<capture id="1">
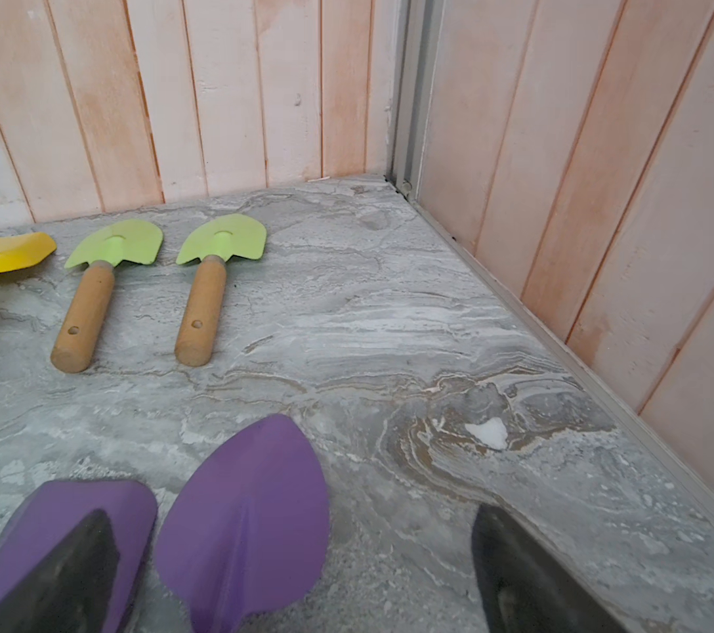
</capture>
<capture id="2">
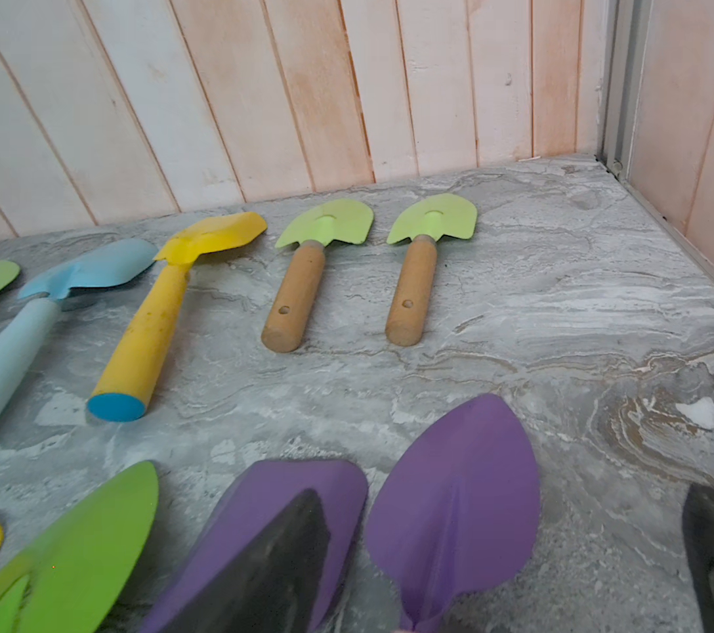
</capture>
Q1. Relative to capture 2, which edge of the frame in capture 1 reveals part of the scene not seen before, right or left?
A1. right

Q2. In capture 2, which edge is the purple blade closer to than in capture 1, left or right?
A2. right

